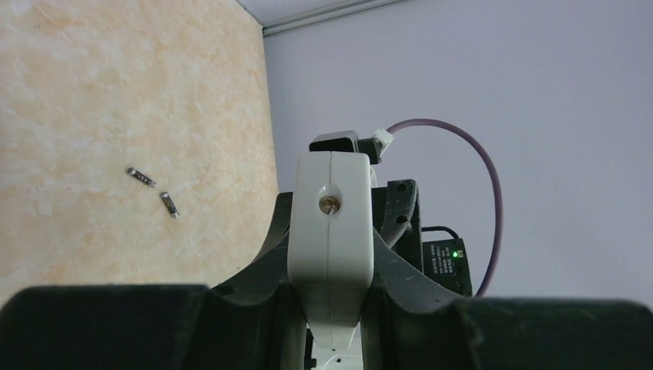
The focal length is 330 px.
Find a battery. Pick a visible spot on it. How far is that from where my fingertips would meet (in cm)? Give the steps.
Where the fingertips would meet: pixel (331, 228), depth: about 14.9 cm
Battery: pixel (164, 194), depth: about 48.5 cm
Ahead = object depth - fingertip depth = 48.5 - 14.9 = 33.6 cm
Right of the fingertips: about -24.5 cm
Down from the fingertips: about -0.5 cm
Total distance = sqrt(ahead^2 + right^2 + down^2) = sqrt(33.6^2 + (-24.5)^2 + (-0.5)^2) = 41.6 cm
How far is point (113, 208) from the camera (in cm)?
40.7
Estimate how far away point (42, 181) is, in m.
0.335
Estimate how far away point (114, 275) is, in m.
0.398
